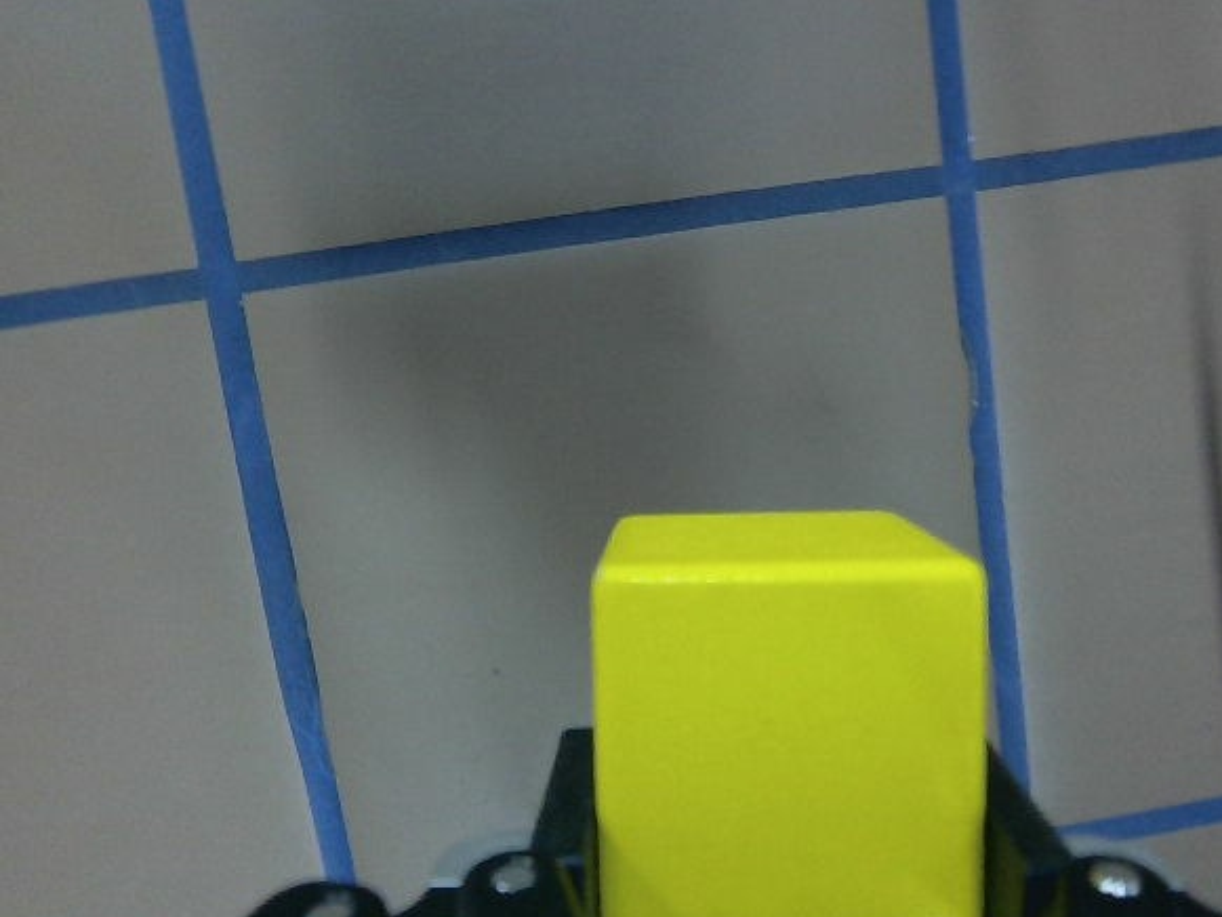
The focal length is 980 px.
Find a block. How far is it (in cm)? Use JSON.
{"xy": [791, 659], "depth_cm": 12.2}
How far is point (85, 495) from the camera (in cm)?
32.0
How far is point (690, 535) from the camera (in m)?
0.147
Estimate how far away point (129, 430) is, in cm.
31.9
